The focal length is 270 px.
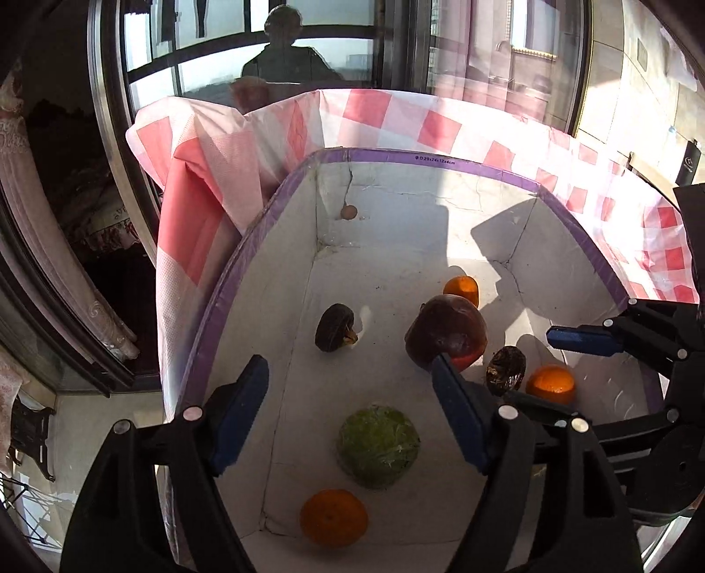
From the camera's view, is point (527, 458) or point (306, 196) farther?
point (306, 196)

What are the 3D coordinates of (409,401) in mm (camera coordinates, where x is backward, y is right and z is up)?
(-198, 45, -87)

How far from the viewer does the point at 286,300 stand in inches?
8.20

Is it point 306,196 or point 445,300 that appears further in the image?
point 306,196

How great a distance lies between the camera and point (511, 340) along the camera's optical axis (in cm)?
23.3

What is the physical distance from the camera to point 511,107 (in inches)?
20.11

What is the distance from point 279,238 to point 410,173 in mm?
149

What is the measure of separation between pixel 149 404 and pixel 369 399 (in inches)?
44.60

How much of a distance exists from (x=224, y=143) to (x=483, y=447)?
16.7 centimetres

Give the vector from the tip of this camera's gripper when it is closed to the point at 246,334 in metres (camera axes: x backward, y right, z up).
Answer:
(-0.013, -0.058, 0.010)

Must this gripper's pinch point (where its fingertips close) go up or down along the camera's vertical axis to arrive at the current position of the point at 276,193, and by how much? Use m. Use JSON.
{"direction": "up", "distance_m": 0.101}

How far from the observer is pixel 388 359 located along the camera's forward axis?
22.4 cm

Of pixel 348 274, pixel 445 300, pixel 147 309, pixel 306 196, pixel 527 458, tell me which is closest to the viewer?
pixel 527 458

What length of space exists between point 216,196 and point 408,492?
0.713 ft

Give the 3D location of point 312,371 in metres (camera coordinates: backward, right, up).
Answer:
(-0.214, -0.032, -0.066)

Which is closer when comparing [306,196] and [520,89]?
[306,196]

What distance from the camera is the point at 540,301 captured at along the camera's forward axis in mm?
231

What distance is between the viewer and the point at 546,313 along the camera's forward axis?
8.68 inches

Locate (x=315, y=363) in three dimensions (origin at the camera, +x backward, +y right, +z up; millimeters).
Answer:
(-219, -29, -61)

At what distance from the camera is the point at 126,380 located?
2.676 feet

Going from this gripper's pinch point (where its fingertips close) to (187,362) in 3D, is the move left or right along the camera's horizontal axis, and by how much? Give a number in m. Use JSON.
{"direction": "left", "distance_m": 0.066}

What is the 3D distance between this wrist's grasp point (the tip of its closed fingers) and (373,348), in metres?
0.103

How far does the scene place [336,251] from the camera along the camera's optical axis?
0.305 m

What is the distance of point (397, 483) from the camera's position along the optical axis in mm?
155

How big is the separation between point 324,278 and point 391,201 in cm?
10.6

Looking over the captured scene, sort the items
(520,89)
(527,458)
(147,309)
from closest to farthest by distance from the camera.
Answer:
(527,458), (520,89), (147,309)

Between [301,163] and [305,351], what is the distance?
0.159 metres
